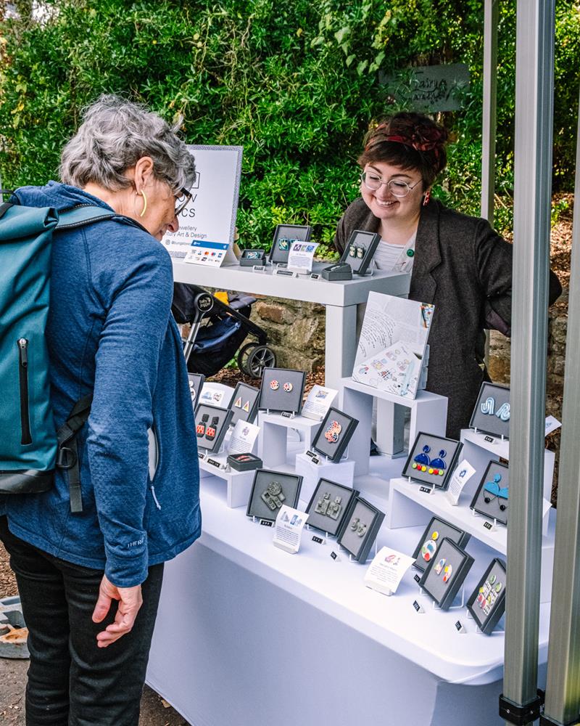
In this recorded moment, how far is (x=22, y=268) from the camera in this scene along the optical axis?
4.23 ft

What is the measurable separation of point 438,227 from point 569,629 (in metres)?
1.56

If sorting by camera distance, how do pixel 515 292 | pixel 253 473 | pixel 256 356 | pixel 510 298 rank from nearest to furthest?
pixel 515 292, pixel 253 473, pixel 510 298, pixel 256 356

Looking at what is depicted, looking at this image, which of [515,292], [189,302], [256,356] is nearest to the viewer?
[515,292]

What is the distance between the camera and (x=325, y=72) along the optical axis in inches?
231

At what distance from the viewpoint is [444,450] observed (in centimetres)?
172

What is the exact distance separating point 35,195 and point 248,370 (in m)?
4.44

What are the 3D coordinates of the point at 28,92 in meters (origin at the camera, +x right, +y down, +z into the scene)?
(-2.37, -2.45, 7.07)

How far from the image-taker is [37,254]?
129 centimetres

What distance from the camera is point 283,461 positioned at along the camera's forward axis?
2.13 metres

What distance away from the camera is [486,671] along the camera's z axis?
1339 mm

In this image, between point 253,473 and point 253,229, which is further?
point 253,229

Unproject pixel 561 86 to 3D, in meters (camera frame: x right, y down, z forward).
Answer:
(1.80, -1.83, 5.16)

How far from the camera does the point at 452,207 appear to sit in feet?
18.2

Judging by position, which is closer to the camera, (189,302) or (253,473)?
(253,473)

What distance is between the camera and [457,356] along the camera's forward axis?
251 centimetres

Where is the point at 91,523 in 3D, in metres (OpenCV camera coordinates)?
(-0.35, 0.29, 1.38)

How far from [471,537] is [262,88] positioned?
5.24 meters

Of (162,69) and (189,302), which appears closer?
(189,302)

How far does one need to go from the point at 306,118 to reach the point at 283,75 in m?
0.40

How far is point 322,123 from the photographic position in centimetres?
593

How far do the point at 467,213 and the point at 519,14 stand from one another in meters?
4.57

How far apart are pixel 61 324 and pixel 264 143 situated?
5.21 meters
